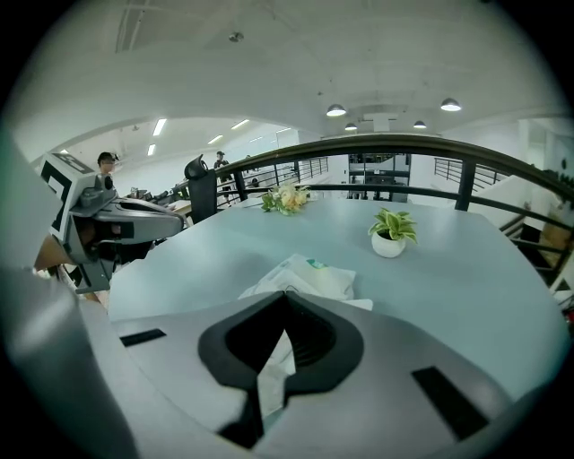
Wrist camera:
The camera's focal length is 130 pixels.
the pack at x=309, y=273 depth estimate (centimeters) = 17.6
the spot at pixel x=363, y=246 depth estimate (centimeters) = 25.8
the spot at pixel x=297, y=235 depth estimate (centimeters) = 34.2
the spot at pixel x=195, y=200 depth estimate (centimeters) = 108.3
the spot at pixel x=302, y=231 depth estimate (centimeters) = 35.4
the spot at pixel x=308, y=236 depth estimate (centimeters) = 32.9
